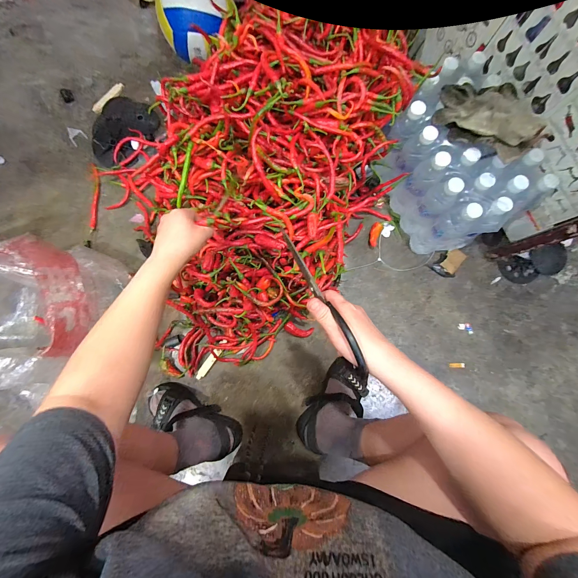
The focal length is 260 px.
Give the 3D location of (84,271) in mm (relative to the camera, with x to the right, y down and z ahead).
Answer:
(-441, -38, 569)

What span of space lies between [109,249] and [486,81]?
98.6 cm

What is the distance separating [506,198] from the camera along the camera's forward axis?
1.700ft

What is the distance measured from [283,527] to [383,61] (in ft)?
2.530

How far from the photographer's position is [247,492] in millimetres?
227

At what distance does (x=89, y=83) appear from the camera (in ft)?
2.595

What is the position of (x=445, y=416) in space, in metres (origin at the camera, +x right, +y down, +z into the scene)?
(0.157, 0.128, 0.264)

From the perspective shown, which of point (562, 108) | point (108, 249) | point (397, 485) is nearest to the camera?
point (397, 485)

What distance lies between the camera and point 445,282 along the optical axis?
2.337ft

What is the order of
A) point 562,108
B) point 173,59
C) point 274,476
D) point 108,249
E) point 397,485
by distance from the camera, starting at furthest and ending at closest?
point 173,59 > point 108,249 > point 274,476 > point 562,108 > point 397,485

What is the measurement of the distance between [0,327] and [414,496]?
949 mm

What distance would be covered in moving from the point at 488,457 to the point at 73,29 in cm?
140.9

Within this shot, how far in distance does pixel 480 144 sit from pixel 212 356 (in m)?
0.776

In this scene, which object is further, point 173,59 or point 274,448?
point 173,59

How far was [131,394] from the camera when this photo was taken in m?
0.298

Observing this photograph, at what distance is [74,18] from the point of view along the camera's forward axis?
0.823 m

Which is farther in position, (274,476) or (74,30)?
(74,30)

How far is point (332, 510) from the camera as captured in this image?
0.214 metres

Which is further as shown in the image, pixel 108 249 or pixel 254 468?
pixel 108 249

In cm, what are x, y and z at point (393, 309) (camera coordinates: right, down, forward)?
(28.6, 5.7, 71.9)

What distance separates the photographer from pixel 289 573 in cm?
17.1

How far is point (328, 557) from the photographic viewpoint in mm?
181
